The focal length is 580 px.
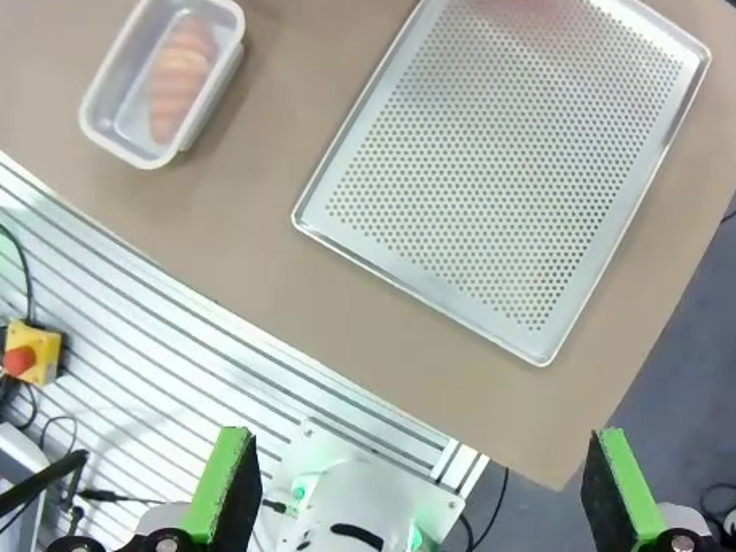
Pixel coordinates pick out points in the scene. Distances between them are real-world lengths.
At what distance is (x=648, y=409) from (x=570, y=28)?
1.191 metres

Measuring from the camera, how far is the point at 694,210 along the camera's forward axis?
56.1 cm

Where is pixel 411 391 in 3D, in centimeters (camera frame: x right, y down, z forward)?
(4.4, 12.1, 60.0)

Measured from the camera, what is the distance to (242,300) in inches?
24.01

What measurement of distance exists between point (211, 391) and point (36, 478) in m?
0.269

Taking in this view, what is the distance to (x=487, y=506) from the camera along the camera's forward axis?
57.75 inches

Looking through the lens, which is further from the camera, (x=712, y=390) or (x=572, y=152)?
(x=712, y=390)

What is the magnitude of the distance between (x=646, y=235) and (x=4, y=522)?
0.999m

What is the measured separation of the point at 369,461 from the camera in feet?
2.409

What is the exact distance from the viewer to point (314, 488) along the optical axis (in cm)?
69.4

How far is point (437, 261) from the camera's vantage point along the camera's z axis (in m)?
0.588

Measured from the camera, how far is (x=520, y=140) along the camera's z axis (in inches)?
22.61

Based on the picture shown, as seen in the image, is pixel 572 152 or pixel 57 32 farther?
pixel 57 32

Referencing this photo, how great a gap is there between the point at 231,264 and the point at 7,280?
0.451 metres

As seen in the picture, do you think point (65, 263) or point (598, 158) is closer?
point (598, 158)

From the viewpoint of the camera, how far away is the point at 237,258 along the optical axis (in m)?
0.608

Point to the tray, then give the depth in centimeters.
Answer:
(503, 139), 57.6 centimeters

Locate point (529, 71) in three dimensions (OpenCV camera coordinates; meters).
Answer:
(0.166, -0.215, 0.570)
